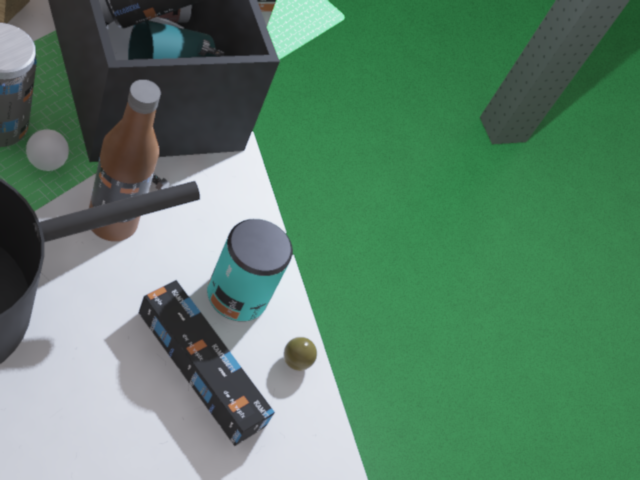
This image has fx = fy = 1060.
the depth at the box at (205, 362)? Answer: About 44.4 inches.
What would you say the width of the can at (249, 269) is? Answer: Best guess: 2.8 inches.
Need to know how long the box at (205, 362) is before moving on. Answer: It comes to about 7.5 inches.
What does the ball at (300, 353) measure across? Answer: Close to 1.4 inches.
Camera-to-can at (249, 269) range? Answer: Somewhere near 44.3 inches.
